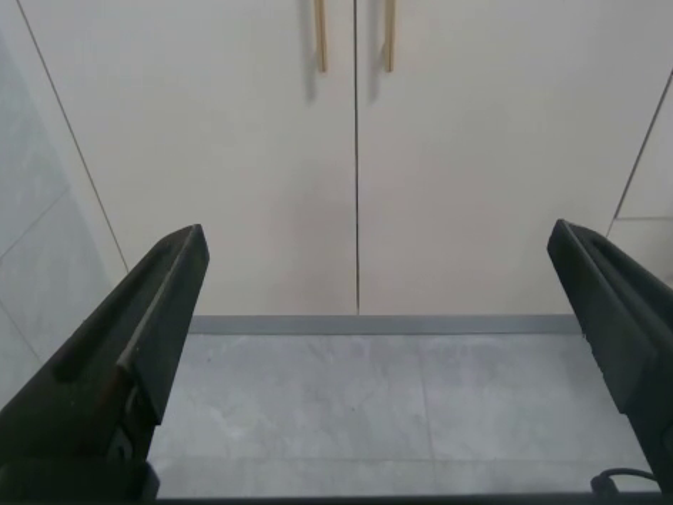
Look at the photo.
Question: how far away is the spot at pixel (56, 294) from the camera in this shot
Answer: 691 mm

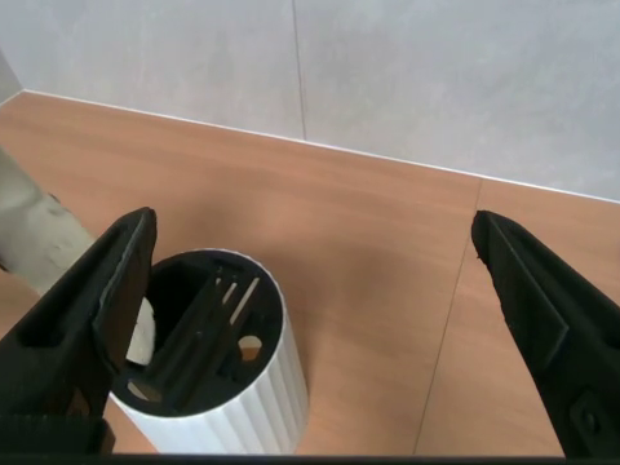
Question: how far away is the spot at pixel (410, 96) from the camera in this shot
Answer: 639 mm

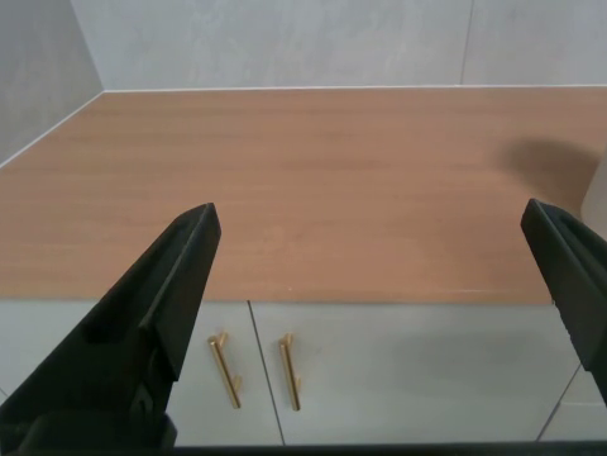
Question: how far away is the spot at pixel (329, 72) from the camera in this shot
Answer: 878 mm

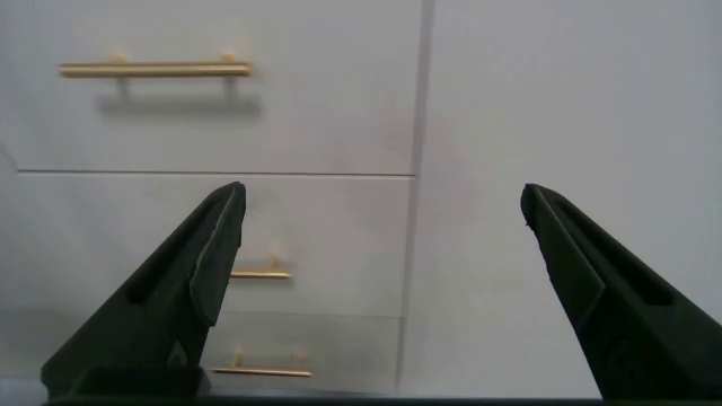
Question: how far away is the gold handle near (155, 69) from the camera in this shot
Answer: 265 mm

